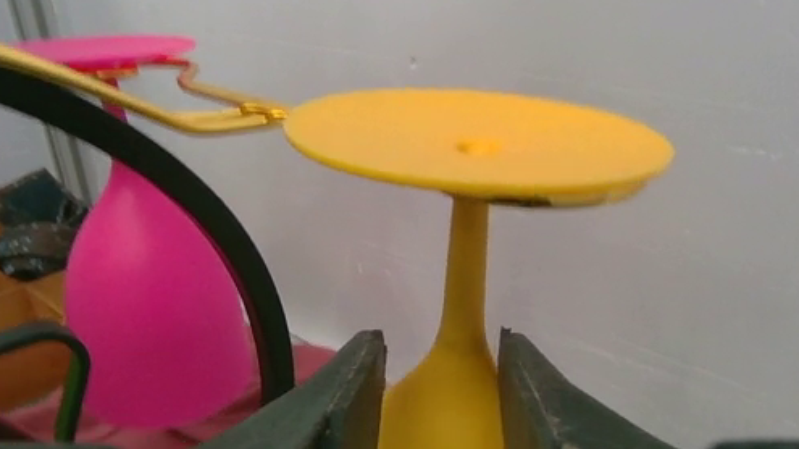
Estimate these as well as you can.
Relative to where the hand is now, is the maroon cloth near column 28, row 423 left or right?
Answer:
Left
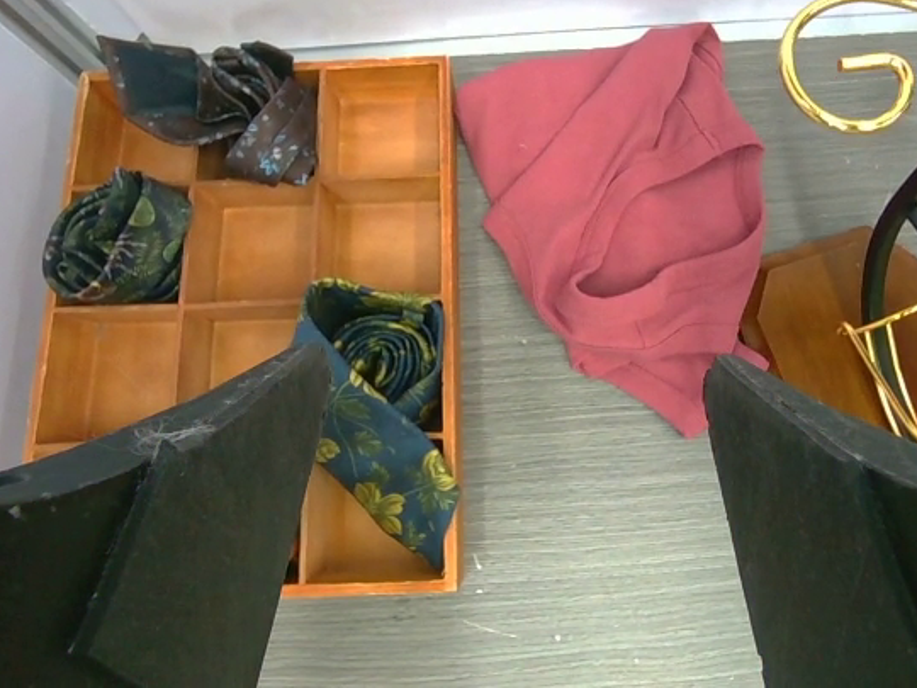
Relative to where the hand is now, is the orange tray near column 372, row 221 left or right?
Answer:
Left
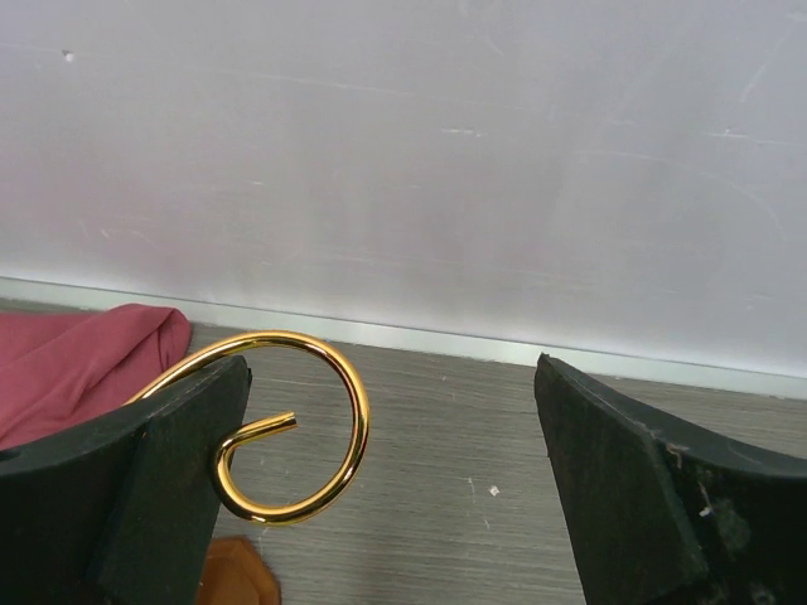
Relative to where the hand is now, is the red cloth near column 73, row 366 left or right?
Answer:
Left
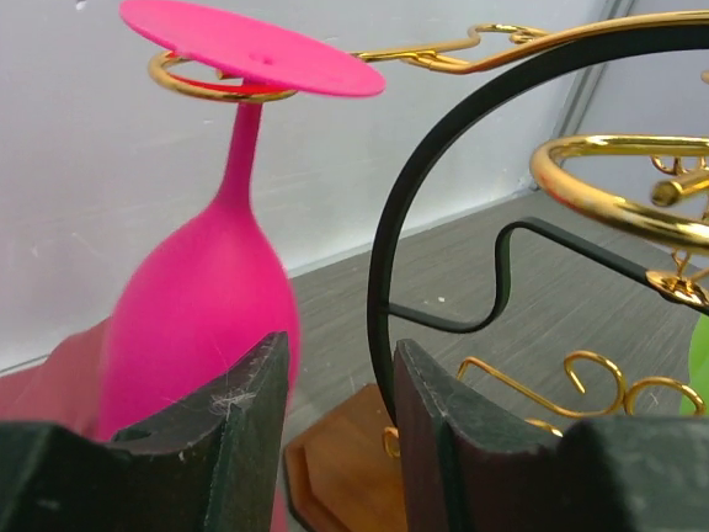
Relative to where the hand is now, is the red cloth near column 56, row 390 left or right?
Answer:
Left
